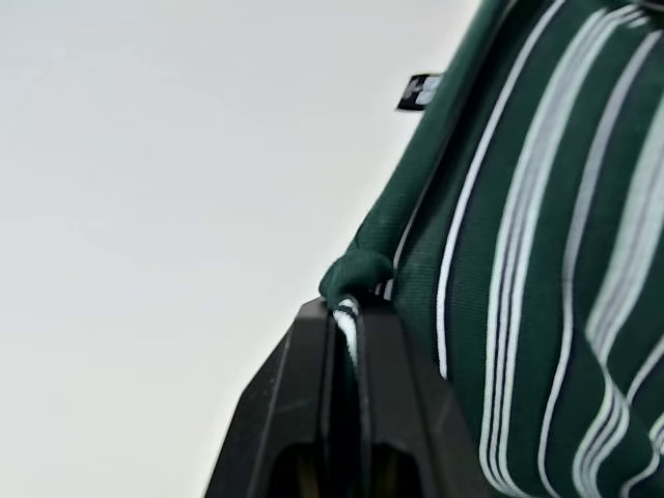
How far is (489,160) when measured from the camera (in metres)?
0.107

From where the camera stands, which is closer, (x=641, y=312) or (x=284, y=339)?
(x=284, y=339)

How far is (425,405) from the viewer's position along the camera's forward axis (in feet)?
0.191

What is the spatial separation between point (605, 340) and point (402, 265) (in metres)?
0.079

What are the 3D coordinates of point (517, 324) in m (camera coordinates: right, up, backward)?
(0.057, -0.017, -0.100)

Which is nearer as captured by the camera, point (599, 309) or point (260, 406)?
point (260, 406)

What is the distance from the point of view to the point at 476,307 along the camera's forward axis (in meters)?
0.098

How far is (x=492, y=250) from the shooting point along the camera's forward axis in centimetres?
10.1

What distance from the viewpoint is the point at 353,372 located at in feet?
0.223

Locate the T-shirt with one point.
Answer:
(540,239)

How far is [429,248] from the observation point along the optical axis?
3.89 inches

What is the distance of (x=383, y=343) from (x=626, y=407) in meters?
0.099

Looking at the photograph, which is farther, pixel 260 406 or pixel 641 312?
pixel 641 312

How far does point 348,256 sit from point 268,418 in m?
0.044

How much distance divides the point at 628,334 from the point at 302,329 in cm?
11.6

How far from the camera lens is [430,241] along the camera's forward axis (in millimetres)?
99

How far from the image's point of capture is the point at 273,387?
62mm

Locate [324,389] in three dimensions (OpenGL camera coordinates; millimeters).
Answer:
(-2, -23, -61)
